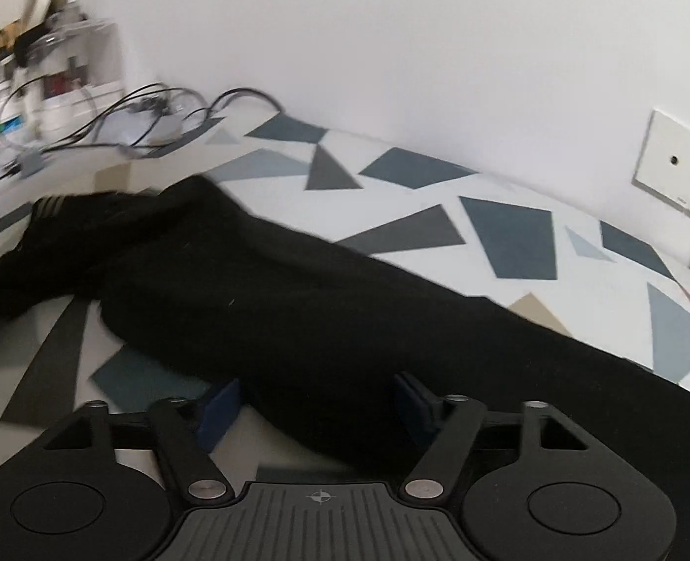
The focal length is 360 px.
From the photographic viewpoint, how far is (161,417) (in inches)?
2.90

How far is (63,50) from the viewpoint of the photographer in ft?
1.53

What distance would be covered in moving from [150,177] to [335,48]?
0.942 ft

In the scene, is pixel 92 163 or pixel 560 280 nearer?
pixel 560 280

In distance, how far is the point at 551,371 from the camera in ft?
0.49

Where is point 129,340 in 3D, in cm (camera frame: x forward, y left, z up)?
(15.9, 10.7, -3.0)

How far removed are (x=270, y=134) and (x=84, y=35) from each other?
54.0 centimetres

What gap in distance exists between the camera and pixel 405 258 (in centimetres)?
24.6

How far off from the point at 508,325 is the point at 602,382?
2.44 inches

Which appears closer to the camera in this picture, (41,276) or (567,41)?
(41,276)

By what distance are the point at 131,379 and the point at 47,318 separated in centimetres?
9.8

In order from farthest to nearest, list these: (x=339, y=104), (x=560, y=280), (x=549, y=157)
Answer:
(x=339, y=104)
(x=549, y=157)
(x=560, y=280)

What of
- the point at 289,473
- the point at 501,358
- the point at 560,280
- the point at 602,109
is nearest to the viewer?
the point at 289,473

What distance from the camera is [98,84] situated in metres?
0.55

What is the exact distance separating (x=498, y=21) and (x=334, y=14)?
0.21 m

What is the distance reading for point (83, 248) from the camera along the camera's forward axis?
193 millimetres

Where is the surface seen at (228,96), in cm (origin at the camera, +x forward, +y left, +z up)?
(51.6, 18.1, 29.7)

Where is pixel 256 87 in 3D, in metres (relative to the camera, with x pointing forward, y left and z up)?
(0.492, 0.130, 0.295)

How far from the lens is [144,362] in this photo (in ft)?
0.50

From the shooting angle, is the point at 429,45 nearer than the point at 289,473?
No

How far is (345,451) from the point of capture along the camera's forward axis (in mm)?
129

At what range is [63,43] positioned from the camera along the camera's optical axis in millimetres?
458

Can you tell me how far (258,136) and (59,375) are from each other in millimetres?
362
